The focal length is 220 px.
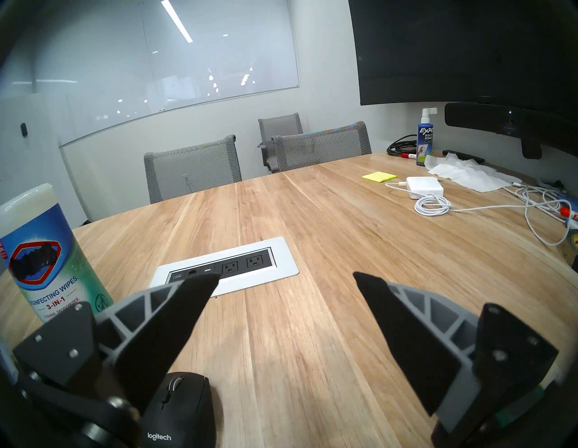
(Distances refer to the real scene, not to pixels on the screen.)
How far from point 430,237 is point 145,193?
9.024ft

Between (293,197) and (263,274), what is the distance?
0.330m

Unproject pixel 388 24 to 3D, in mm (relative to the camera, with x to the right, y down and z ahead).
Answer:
(413, -782, 734)

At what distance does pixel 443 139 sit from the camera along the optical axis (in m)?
0.824

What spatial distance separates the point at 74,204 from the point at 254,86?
2329 mm

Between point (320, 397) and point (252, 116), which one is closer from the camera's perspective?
point (320, 397)

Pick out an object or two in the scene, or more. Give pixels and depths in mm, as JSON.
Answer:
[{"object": "recessed power outlet panel", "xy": [225, 269], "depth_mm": 364}]

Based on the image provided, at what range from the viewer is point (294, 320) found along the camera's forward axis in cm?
25.5

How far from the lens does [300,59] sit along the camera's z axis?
2110mm

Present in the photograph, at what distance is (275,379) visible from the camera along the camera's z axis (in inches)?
7.65

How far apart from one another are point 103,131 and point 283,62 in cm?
205.7

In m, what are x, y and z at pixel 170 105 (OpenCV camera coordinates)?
(-1.199, -1.170, 2.114)

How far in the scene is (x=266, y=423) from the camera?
158 millimetres

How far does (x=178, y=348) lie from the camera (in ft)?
0.254

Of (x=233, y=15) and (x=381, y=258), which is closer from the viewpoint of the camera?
(x=381, y=258)

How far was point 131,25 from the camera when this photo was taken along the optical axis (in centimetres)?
168.4

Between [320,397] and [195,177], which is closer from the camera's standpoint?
[320,397]

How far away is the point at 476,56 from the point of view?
458mm
